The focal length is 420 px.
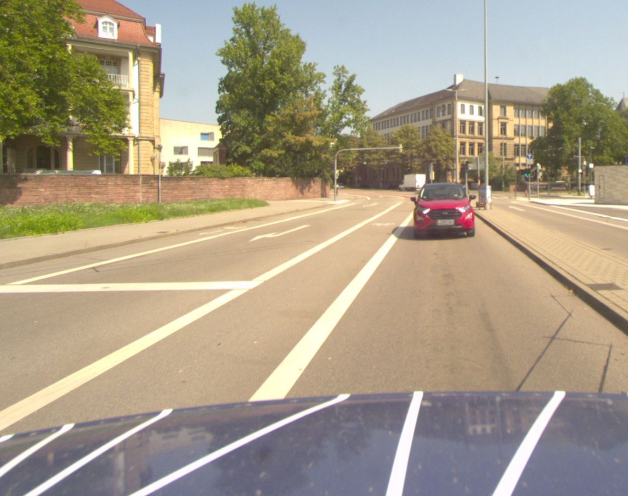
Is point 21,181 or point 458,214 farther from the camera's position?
point 21,181

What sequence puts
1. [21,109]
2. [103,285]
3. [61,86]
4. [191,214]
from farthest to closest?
[61,86]
[21,109]
[191,214]
[103,285]

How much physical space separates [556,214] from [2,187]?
34923 millimetres

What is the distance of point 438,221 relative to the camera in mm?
11354

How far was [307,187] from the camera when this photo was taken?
46.5 m

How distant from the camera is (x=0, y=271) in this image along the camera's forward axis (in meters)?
10.8

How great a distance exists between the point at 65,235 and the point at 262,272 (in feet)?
31.8

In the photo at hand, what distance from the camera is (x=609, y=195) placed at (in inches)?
999

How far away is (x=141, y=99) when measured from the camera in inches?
1798

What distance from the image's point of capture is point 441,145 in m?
73.2

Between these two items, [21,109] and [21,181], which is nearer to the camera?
[21,109]

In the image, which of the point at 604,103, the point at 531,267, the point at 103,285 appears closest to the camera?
the point at 531,267

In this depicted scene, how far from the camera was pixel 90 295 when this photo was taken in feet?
27.1

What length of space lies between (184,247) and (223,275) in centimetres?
519

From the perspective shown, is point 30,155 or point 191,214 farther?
point 30,155

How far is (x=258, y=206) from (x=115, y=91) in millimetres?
16303

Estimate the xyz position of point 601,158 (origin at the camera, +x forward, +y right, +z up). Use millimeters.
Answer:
(59652, 47705, 14278)

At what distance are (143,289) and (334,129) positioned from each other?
43161mm

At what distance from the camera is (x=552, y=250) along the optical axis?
8638 mm

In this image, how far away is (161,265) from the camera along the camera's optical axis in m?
10.9

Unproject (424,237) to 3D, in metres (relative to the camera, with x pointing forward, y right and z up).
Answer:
(11.79, 3.19, 0.25)

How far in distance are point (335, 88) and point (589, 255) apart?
44.5m

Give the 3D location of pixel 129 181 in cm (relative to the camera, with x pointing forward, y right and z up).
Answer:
(3491, -1303, 517)
